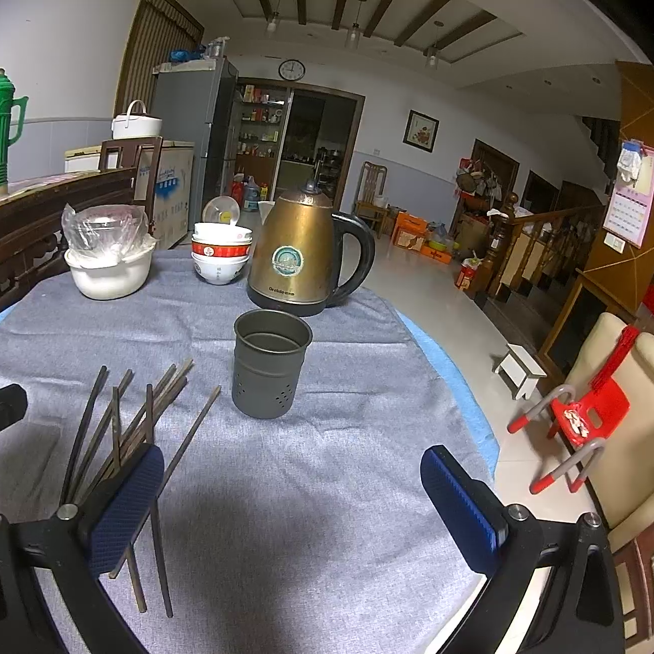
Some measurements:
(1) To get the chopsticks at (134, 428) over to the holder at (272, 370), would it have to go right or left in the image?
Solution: right
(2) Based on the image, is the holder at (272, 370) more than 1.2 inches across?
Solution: yes
